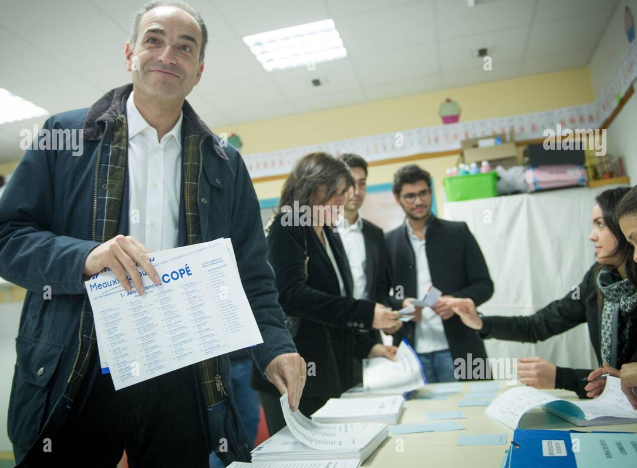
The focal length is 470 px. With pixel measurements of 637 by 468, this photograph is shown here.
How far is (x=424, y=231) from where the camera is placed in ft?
7.15

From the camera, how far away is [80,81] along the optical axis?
7.50 ft

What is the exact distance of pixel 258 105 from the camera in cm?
322

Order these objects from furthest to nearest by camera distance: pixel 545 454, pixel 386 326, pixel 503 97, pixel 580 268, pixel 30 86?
pixel 503 97
pixel 580 268
pixel 30 86
pixel 386 326
pixel 545 454

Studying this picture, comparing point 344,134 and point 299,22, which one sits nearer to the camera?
point 299,22

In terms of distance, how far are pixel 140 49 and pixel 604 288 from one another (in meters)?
1.24

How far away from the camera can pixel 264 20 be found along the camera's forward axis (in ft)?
7.71

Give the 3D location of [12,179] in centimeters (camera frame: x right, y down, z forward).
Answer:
(-51, -9, 79)

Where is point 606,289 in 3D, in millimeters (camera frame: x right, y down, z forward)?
(740, 142, 1226)

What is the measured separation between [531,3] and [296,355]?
78.1 inches

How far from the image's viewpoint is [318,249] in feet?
4.84

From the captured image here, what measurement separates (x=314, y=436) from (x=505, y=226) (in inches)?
92.9

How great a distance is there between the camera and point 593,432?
722 mm

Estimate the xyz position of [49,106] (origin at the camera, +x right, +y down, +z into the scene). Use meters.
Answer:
(-1.32, -0.62, 2.32)

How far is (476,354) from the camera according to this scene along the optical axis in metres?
1.85

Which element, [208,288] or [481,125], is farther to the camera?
[481,125]

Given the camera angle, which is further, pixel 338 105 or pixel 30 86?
pixel 338 105

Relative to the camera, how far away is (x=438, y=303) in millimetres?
1702

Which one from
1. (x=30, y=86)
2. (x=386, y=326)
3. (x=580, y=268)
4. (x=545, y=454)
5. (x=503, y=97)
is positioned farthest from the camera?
(x=503, y=97)

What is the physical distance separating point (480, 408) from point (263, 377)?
1.82 feet

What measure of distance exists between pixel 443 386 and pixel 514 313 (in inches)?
61.0

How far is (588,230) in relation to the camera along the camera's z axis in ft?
8.66

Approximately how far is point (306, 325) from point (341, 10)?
1.66 m
